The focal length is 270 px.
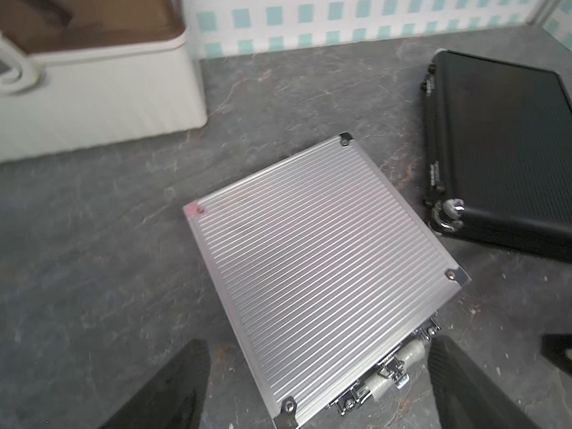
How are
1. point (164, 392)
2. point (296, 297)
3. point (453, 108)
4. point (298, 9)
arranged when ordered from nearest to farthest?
point (164, 392) < point (296, 297) < point (453, 108) < point (298, 9)

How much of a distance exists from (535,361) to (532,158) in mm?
215

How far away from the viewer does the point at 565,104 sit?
346 millimetres

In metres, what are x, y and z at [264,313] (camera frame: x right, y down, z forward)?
(-0.016, 0.075, 0.232)

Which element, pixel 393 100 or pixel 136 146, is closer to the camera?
pixel 136 146

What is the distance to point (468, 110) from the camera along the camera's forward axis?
33.7 centimetres

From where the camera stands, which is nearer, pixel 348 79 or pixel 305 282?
pixel 305 282

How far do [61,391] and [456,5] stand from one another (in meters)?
0.860

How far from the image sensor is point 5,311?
11.87 inches

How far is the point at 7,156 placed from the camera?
14.52 inches

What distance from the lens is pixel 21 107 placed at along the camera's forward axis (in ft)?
1.033

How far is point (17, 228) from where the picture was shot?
0.340 m

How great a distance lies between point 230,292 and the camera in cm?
24.0

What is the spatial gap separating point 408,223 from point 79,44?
351 millimetres

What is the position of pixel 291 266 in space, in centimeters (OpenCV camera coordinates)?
(0.7, 4.3, 24.7)

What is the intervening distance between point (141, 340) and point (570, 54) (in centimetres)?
91.7

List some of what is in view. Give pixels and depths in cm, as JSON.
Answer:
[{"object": "larger black case", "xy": [515, 149], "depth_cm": 30.5}, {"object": "smaller silver case", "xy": [316, 251], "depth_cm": 25.3}]

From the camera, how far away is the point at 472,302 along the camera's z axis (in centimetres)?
28.9
